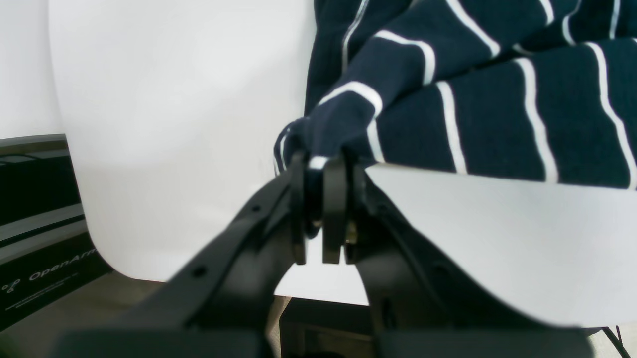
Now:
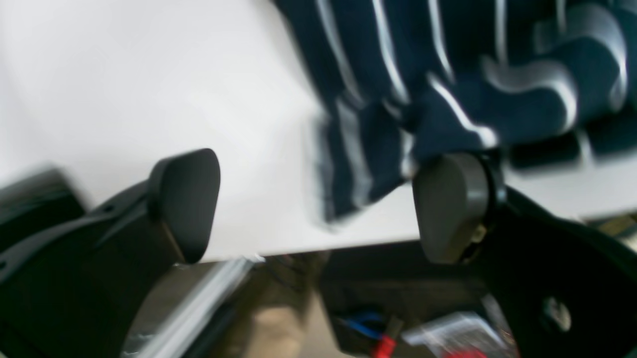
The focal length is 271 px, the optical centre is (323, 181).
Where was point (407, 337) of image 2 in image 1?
out of view
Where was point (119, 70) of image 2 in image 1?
[162, 61]
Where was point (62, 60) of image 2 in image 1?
[98, 33]
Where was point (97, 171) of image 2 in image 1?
[92, 157]
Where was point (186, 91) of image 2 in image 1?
[232, 103]
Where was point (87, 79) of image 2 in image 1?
[120, 60]
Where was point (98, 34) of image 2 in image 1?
[152, 19]
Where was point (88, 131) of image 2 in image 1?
[99, 113]
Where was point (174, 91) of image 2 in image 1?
[219, 100]
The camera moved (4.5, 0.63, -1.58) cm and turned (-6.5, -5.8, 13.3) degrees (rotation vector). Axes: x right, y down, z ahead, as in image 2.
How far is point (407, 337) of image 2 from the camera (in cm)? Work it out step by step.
Same point in image 1: out of view, so can't triangulate
Estimated depth ~ 57.4 cm
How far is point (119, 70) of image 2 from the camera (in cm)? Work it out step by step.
Same point in image 1: (162, 61)
Lens distortion: small
Without the rotation = (162, 61) rotated by (6.5, 5.8, -13.3) degrees = (164, 69)
Shift in x = 164 - 119 = 45 px
Pixels from centre = 164 - 323 = -159 px
Depth = (focal length * move right - pixels from centre * move ahead) / shift = (271 * 4.5 - (-159) * (-1.58)) / 45 = (1219.5 - 251.22) / 45 = 968.28 / 45 = 21.5 cm
